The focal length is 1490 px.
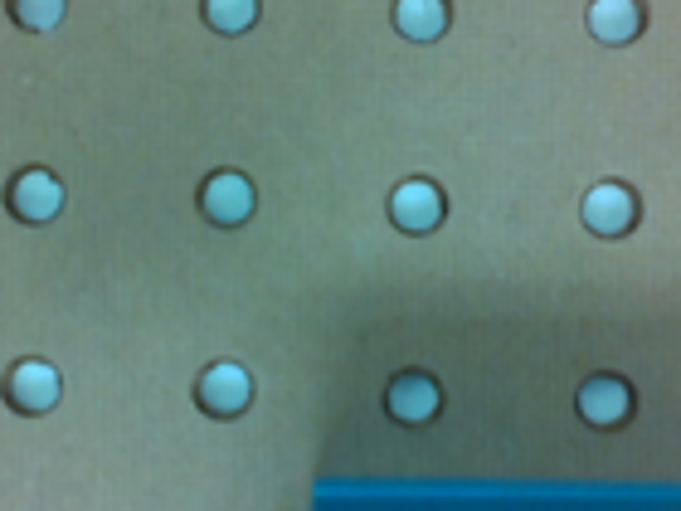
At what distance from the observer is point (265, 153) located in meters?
0.191

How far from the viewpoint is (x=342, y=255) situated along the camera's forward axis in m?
0.192

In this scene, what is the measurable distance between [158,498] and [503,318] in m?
0.050

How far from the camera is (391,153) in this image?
0.192m

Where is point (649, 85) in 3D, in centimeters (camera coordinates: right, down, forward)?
(3.9, -2.2, 19.3)

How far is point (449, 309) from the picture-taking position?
0.631 ft

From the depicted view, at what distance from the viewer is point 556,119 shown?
192 mm

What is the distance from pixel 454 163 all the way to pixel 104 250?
0.046 meters

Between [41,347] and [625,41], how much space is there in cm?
8.5

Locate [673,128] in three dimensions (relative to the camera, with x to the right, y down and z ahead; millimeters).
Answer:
(42, -16, 193)

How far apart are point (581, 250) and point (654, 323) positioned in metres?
0.013

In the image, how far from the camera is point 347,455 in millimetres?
192

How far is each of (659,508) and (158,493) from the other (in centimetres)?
6.2

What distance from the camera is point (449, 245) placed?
0.631 ft

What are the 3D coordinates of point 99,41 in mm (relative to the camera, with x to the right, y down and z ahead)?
(-31, -27, 190)

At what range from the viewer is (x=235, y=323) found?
19.1 centimetres

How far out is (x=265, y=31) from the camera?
0.625 ft
